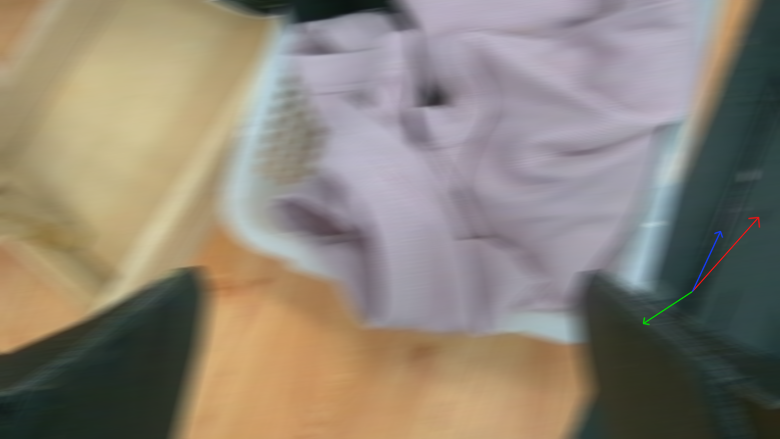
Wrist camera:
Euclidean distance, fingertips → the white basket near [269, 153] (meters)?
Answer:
0.318 m
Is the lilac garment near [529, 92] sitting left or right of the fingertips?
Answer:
right
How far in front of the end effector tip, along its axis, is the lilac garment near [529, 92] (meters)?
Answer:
0.185 m
